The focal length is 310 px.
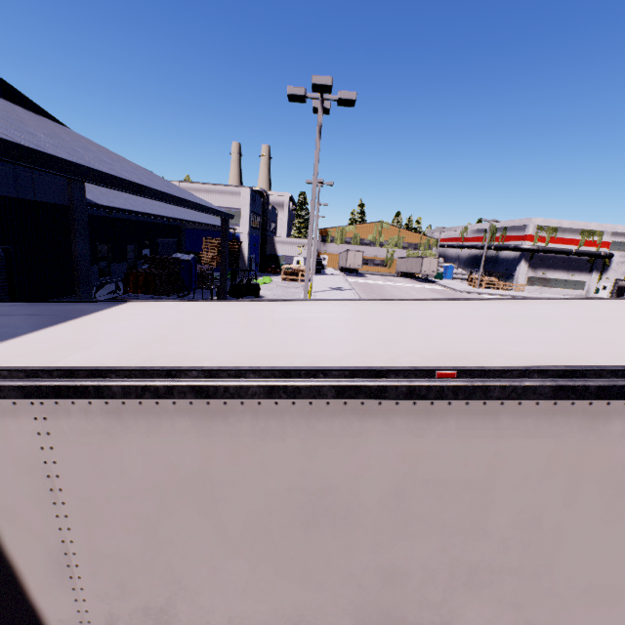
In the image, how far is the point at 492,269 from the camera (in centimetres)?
5538

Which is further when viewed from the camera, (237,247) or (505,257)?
(505,257)

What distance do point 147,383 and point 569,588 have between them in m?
3.64

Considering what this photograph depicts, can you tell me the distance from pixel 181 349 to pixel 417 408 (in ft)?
6.29

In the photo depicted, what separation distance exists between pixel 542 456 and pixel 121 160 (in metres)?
11.9

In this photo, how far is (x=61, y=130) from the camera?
346 inches

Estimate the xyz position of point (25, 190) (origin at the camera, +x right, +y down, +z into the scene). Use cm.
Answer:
(-928, -394, 1012)

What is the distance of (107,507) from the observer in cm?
240

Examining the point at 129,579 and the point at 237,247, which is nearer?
the point at 129,579

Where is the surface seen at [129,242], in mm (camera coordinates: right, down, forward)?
(-15179, -5788, 25906)

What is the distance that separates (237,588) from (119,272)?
27398mm

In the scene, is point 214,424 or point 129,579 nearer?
point 214,424

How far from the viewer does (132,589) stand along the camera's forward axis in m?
2.58

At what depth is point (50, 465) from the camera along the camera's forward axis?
2.33 m

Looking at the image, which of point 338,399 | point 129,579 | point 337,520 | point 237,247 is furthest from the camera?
point 237,247

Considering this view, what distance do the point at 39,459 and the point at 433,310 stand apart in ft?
13.5

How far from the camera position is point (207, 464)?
2.31 meters

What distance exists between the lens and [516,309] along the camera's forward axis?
13.3 ft

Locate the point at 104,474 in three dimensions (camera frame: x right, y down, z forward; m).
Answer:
(-1.55, 1.21, 2.34)

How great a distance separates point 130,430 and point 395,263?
2609 inches

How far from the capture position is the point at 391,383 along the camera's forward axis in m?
2.13

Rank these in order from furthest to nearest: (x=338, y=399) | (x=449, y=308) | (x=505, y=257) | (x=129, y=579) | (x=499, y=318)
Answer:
(x=505, y=257) > (x=449, y=308) > (x=499, y=318) > (x=129, y=579) > (x=338, y=399)

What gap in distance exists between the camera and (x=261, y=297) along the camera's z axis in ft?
85.0
